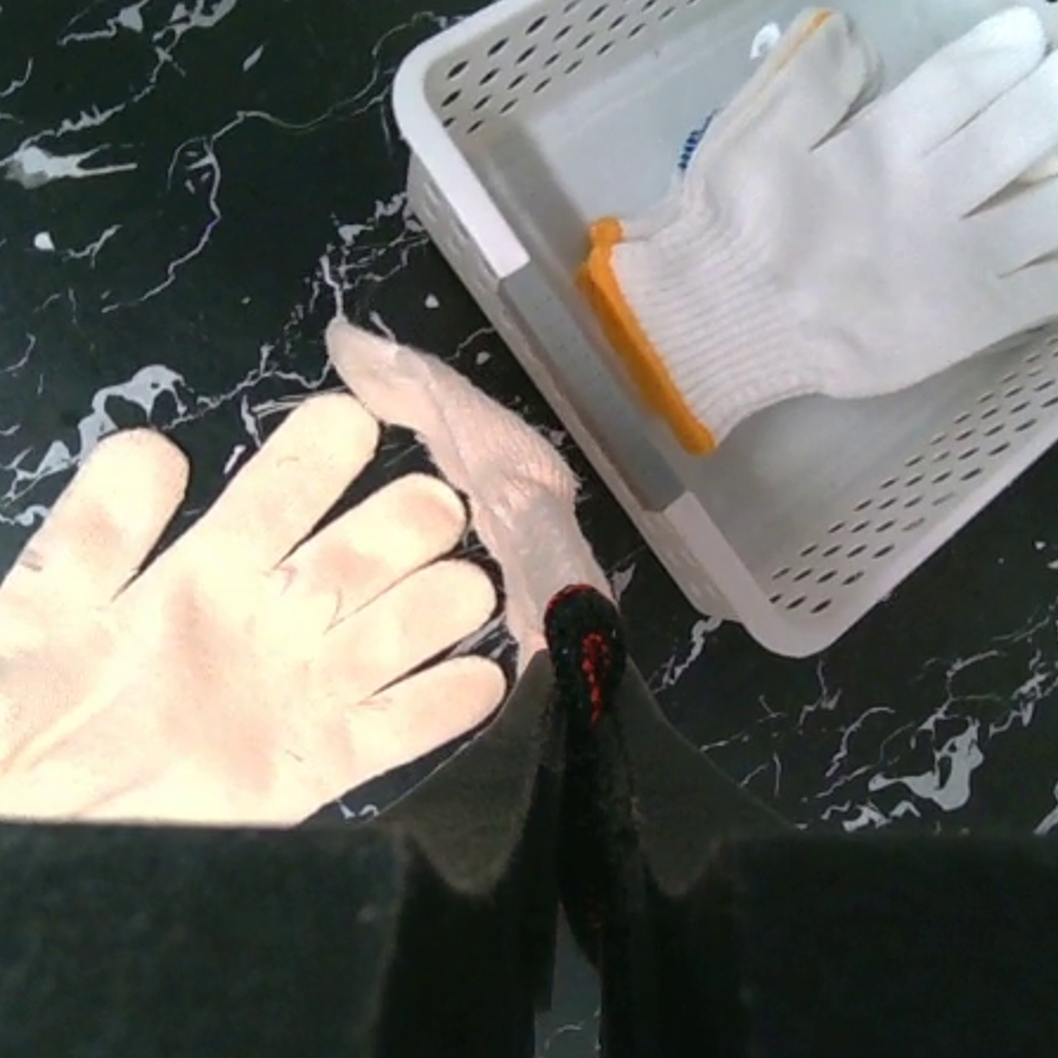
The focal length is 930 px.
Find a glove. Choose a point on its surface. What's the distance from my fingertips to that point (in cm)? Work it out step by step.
Where the fingertips would meet: at (587, 669), depth ≈ 14.9 cm
Glove: at (862, 230), depth ≈ 35.8 cm
Forward = object depth − fingertip depth = 35.8 − 14.9 = 20.9 cm
Right of the fingertips ≈ 10.3 cm
Down from the fingertips ≈ -14.2 cm
Total distance = √(forward² + right² + down²) = √(20.9² + 10.3² + (-14.2)²) = 27.3 cm
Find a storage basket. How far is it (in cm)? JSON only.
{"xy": [981, 479], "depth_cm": 31.0}
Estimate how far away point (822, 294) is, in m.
0.344
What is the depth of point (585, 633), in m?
0.124
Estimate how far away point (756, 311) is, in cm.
33.3
